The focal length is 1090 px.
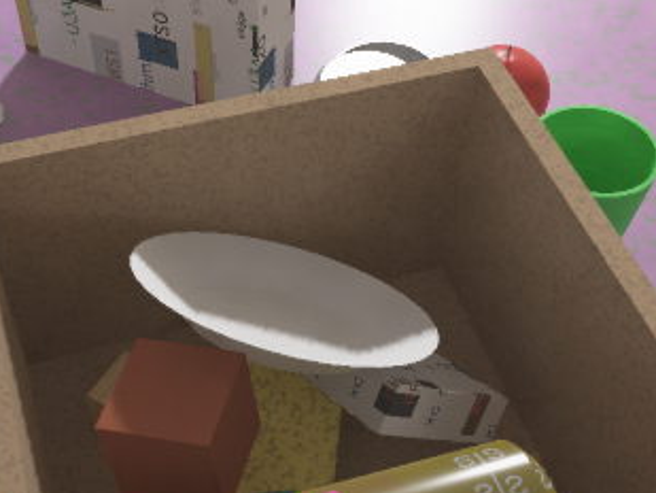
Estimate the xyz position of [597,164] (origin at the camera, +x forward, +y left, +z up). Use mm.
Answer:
(702, -170, 51)

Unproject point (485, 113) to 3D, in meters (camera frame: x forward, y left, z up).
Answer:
(0.604, -0.085, 0.072)

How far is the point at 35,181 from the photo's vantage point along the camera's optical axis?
0.553 metres

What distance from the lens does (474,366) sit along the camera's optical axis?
671 millimetres

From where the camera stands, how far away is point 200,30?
76.9cm

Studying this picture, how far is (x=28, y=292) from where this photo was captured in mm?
610

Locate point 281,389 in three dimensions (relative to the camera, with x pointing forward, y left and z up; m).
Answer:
(0.611, 0.026, -0.081)

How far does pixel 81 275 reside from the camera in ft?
2.017

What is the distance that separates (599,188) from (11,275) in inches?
14.60

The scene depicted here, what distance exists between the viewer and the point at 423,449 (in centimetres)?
63.0

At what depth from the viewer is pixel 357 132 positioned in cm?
60.5

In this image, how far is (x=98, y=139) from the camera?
550mm

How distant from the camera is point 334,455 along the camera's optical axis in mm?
585

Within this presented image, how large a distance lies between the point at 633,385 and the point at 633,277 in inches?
1.98
